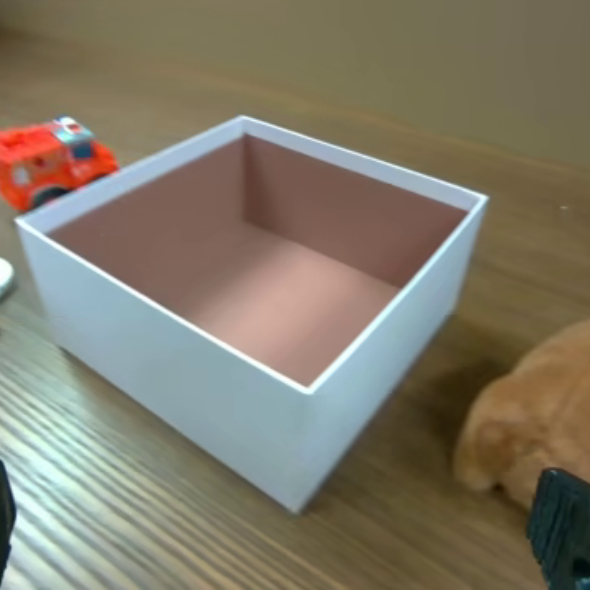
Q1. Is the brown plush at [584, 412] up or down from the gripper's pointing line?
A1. down

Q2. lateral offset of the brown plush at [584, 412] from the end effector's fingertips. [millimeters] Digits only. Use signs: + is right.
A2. 122

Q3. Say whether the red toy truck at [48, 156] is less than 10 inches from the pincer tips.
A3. no

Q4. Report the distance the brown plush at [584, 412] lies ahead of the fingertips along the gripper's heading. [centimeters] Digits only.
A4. 10

